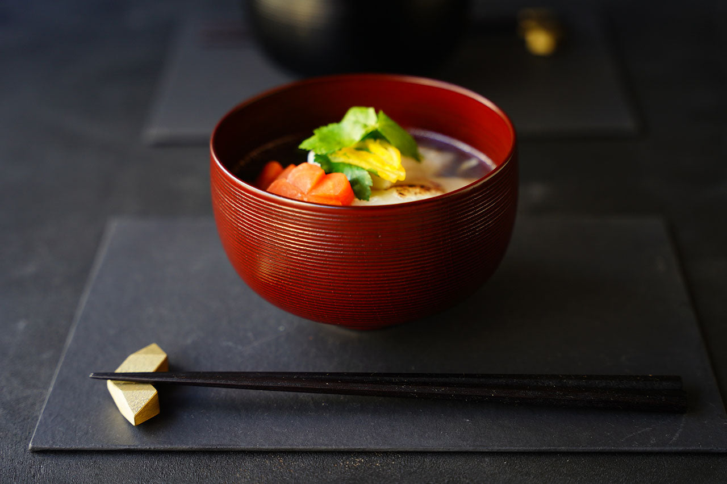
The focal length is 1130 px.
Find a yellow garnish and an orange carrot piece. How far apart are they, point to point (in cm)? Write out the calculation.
Yellow garnish: pixel (374, 158), depth ≈ 46.5 cm
Orange carrot piece: pixel (334, 188), depth ≈ 44.8 cm
Offset across the image ≈ 2.1 cm
Depth offset = 46.5 - 44.8 = 1.7 cm
Distance = √(offset across the image² + depth offset²) = √(2.1² + 1.7²) = 2.7 cm
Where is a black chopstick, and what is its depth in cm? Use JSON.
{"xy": [452, 384], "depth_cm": 44.7}
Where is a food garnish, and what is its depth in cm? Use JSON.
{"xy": [363, 148], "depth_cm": 47.1}
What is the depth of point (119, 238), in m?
0.561
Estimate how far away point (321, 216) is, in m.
0.420
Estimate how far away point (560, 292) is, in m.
0.514
